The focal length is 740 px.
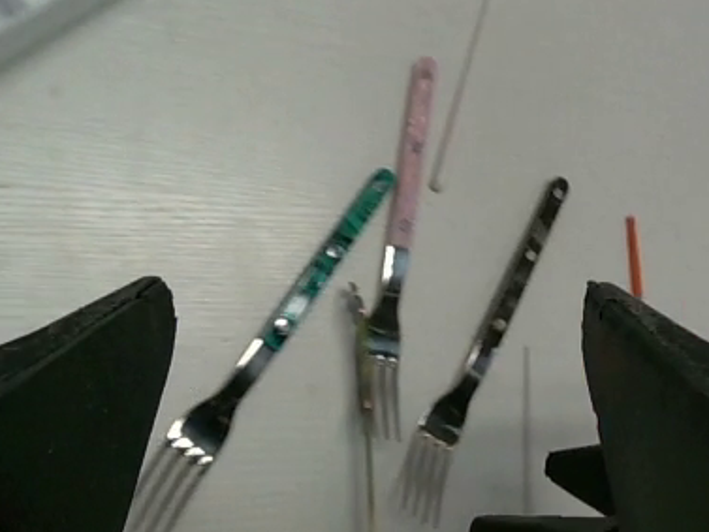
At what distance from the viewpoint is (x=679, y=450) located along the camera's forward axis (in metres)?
0.096

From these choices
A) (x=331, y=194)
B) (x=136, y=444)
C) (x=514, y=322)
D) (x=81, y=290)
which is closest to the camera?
(x=136, y=444)

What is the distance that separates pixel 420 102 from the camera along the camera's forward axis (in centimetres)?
42.0

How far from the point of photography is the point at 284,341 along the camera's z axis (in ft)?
1.217

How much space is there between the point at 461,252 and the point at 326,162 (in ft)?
0.300

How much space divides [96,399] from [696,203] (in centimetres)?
45.9

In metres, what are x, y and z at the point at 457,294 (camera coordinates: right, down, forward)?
(0.058, 0.015, 0.411)

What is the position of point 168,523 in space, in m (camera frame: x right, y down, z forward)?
(-0.083, 0.115, 0.343)

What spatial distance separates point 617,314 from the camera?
0.403 feet

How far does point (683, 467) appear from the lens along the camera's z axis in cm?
9.4

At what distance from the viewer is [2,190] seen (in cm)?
34.1

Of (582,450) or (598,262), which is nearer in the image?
(582,450)

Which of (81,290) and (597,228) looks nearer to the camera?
(81,290)

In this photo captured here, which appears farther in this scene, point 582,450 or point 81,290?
point 81,290

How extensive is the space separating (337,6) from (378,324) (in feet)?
0.594

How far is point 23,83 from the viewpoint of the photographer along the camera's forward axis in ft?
1.149

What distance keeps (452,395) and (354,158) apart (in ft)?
0.452

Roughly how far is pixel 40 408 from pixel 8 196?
271 millimetres

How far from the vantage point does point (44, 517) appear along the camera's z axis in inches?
4.05

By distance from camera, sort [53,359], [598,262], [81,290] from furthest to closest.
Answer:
1. [598,262]
2. [81,290]
3. [53,359]

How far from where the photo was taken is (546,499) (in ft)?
1.345

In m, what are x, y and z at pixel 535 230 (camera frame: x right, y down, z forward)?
(0.106, -0.021, 0.426)

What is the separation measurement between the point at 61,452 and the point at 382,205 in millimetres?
308
